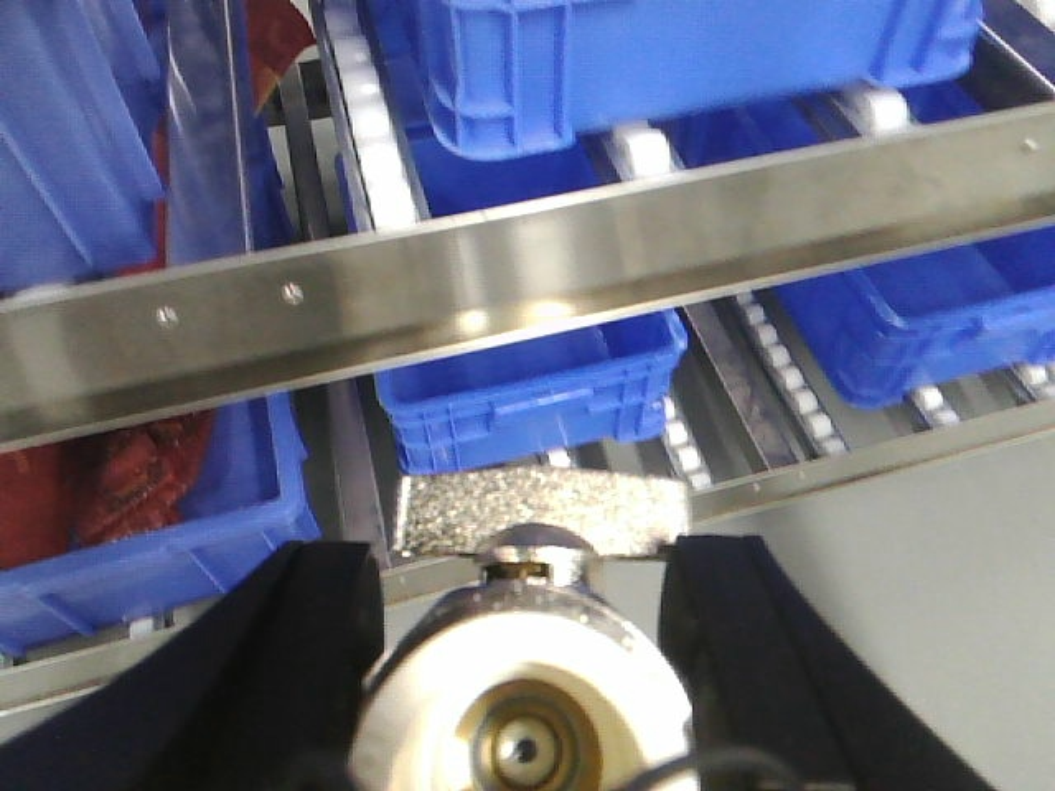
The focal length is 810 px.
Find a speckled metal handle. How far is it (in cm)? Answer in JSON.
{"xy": [538, 510], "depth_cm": 13.1}
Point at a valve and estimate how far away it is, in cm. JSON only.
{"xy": [523, 699], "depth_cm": 10.3}
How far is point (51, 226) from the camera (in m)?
0.404
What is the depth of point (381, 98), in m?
0.532
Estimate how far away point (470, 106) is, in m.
0.464
